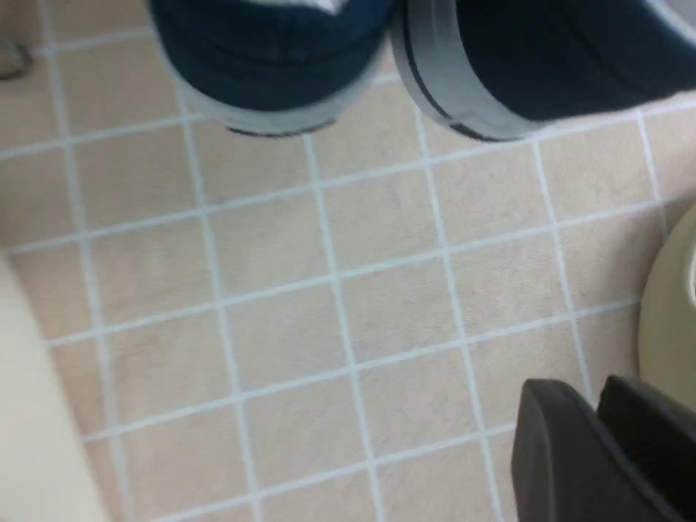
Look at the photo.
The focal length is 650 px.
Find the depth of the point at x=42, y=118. Approx. 27.8 cm.
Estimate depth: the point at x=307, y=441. Approx. 27.8 cm.
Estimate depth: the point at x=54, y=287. Approx. 27.1 cm.
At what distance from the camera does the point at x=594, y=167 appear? Approx. 30.1 cm.
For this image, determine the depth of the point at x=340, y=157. Approx. 29.2 cm.
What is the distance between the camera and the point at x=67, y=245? Approx. 27.4 cm.
